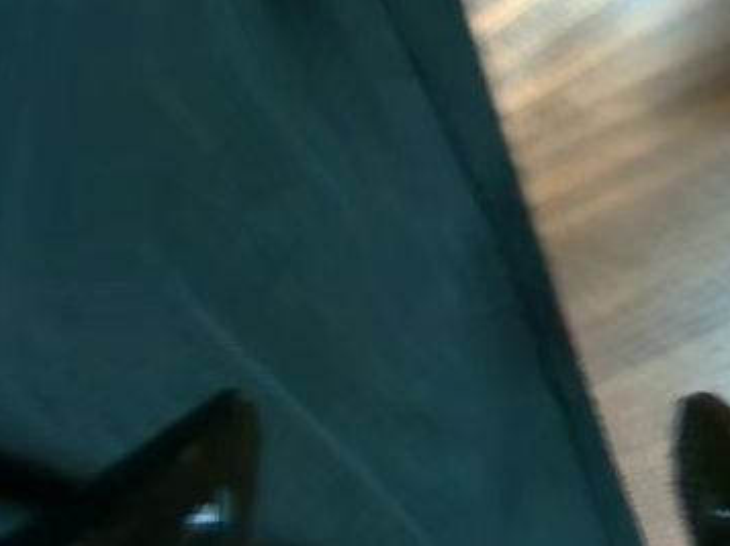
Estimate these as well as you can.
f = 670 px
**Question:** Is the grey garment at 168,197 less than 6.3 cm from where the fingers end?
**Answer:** Nope

